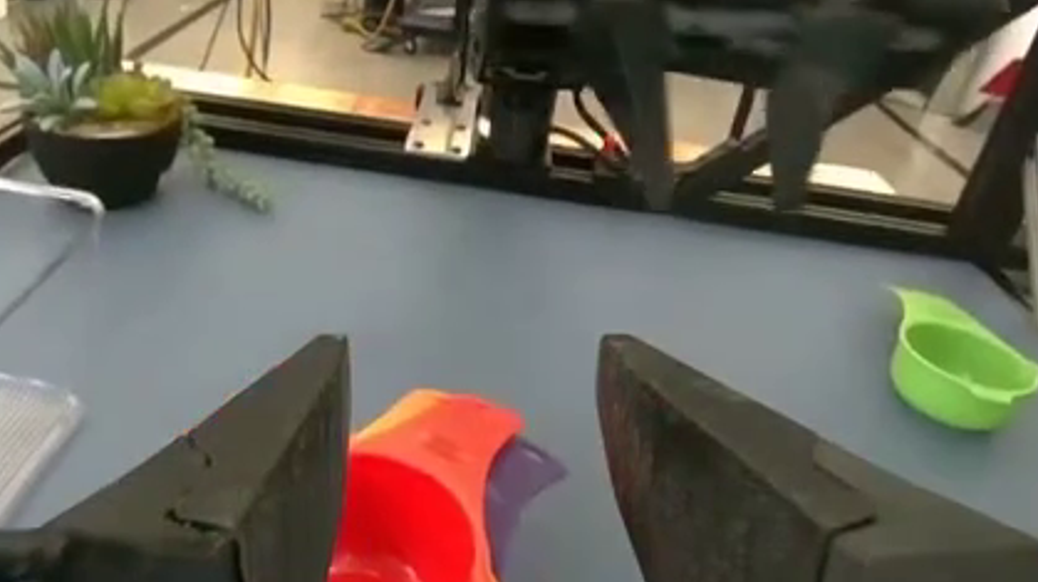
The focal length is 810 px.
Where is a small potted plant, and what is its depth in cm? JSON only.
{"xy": [112, 122], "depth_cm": 49.9}
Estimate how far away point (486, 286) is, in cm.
49.8
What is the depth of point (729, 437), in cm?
7.4
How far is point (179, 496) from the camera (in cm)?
6.3
